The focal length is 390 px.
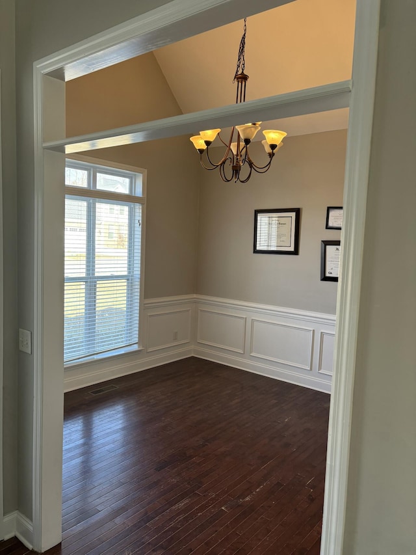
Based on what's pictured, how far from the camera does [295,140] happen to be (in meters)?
4.59

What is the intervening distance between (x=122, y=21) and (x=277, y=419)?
336cm

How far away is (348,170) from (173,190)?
4.29 meters

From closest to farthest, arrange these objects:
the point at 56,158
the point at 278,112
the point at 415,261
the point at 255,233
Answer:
the point at 415,261 → the point at 278,112 → the point at 56,158 → the point at 255,233

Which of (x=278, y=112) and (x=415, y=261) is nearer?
(x=415, y=261)

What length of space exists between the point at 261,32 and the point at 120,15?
2.77m

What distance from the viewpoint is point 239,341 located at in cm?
520

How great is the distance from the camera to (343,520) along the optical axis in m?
1.07

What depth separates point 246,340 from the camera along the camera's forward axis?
202 inches

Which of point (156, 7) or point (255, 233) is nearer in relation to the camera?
point (156, 7)

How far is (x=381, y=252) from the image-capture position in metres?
1.01

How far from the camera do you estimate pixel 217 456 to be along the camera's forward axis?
304cm

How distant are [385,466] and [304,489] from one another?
1.92 meters

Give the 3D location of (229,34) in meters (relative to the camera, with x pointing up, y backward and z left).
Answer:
(2.46, -3.98, -0.21)

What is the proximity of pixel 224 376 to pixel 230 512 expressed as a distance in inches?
97.7

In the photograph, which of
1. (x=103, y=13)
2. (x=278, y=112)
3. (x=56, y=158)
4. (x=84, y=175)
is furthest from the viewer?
(x=84, y=175)

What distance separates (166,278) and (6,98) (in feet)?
10.9

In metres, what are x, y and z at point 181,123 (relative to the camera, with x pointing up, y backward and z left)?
(0.55, -1.40, 0.09)

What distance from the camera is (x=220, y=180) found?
5309 millimetres

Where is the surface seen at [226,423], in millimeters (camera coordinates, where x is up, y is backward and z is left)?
(-1333, -3605, -170)

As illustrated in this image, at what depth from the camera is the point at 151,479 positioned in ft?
8.85

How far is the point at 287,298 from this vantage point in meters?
4.75

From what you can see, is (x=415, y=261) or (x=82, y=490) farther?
(x=82, y=490)
